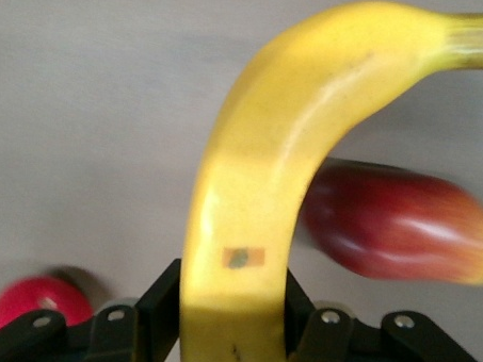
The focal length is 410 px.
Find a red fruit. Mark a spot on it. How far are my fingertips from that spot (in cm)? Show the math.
Where the fingertips would meet: at (229, 294), depth: about 16.4 cm
Red fruit: at (390, 224), depth: about 22.4 cm
Forward = object depth - fingertip depth = 22.4 - 16.4 = 6.0 cm
Right of the fingertips: about 8.4 cm
Down from the fingertips: about -1.6 cm
Total distance = sqrt(forward^2 + right^2 + down^2) = sqrt(6.0^2 + 8.4^2 + (-1.6)^2) = 10.4 cm
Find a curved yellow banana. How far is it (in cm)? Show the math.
Position in the image: (348, 60)
Opposite edges: (181, 335), (419, 9)
Size in pixels = sqrt((419 - 181)^2 + (335 - 9)^2) = 404 px
Actual size: about 12.1 cm
Depth = focal length * actual size / size in pixels = 410 * 12.1 / 404 = 12.3 cm
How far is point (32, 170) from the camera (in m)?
0.299
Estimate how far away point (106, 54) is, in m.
0.284
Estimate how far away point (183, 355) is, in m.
0.121
